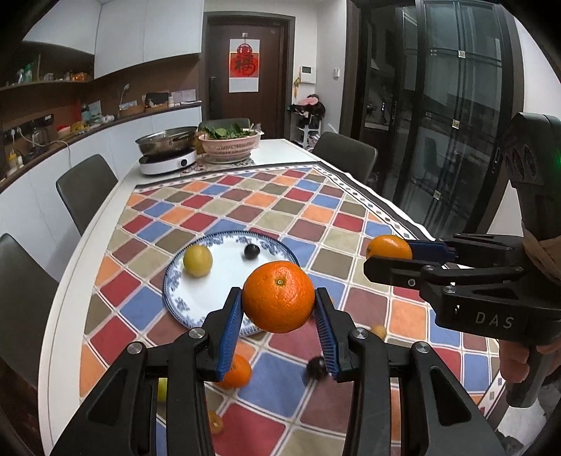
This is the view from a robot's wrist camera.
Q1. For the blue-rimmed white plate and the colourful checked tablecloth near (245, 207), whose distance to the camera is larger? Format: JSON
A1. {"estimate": "colourful checked tablecloth"}

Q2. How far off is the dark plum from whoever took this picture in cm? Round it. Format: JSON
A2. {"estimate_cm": 20}

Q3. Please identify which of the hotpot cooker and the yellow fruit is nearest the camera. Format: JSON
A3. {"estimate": "yellow fruit"}

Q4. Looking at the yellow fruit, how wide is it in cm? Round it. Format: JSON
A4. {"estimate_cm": 5}

